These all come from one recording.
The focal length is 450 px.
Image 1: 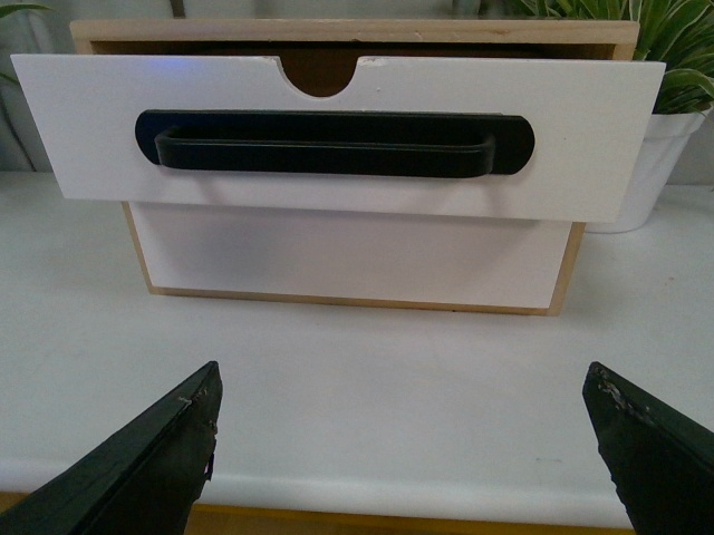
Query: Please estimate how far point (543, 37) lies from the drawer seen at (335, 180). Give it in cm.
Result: 14.9 cm.
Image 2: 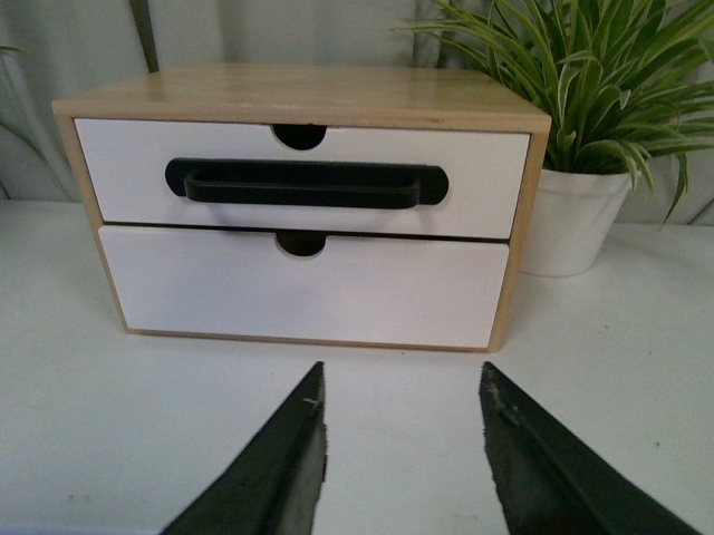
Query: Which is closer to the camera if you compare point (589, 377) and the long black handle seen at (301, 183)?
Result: The long black handle seen at (301, 183).
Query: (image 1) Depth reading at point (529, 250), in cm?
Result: 33.6 cm.
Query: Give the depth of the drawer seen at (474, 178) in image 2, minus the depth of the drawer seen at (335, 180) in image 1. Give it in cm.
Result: 6.4 cm.
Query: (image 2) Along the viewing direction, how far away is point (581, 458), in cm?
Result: 6.9 cm.
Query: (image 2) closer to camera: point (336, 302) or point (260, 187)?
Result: Point (260, 187).
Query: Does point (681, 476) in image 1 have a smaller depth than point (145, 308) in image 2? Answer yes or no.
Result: Yes.
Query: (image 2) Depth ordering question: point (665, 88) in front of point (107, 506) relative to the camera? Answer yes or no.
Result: No.
